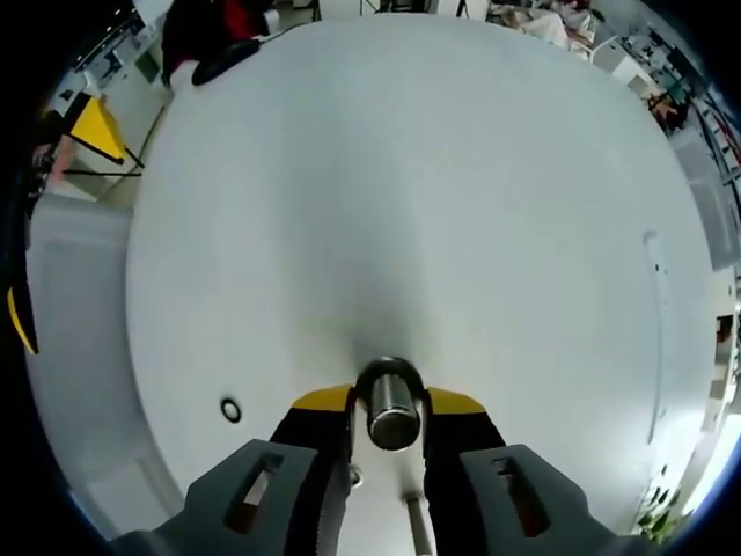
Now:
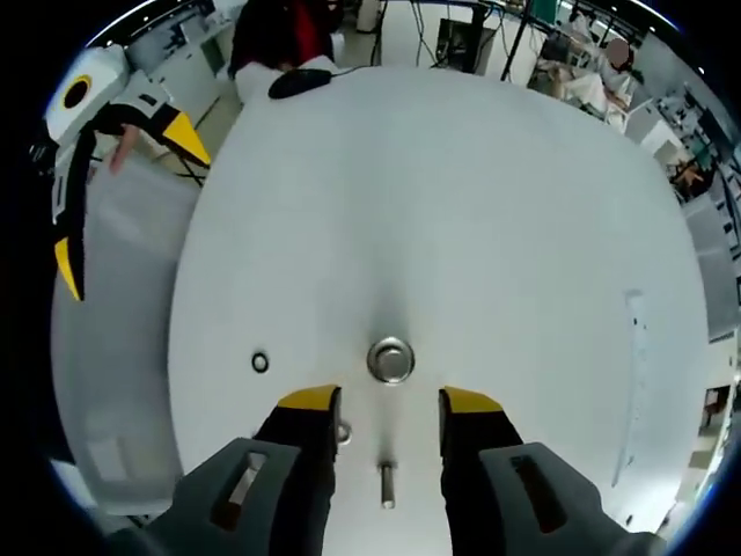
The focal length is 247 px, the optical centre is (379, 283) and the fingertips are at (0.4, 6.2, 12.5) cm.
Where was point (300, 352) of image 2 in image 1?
[274, 390]
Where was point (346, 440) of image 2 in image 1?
[358, 482]
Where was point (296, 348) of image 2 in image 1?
[268, 385]
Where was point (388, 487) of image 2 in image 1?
[417, 520]
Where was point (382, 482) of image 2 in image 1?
[410, 515]
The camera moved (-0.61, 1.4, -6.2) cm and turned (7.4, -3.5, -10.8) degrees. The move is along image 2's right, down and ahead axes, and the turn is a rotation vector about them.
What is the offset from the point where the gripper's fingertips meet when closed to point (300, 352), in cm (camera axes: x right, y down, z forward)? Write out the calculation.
Match in image 1: (274, 390)
Lens distortion: too large to triangulate
Depth: about 19.4 cm
Right of the camera: about -6.6 cm
Down from the camera: about 5.9 cm
From the fingertips = (right, down, depth) - fingertips = (-6.6, 5.9, 19.4) - (0.4, 6.2, 12.5) = (-7.0, -0.3, 6.9) cm
If I closed now, would that point be between the fingertips? no
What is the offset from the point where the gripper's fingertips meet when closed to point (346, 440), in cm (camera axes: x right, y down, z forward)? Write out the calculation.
Match in image 1: (358, 482)
Lens distortion: too large to triangulate
Depth: about 17.2 cm
Right of the camera: about -2.7 cm
Down from the camera: about 13.0 cm
From the fingertips = (right, down, depth) - fingertips = (-2.7, 13.0, 17.2) - (0.4, 6.2, 12.5) = (-3.1, 6.8, 4.7) cm
If I closed now, would that point be between the fingertips? no
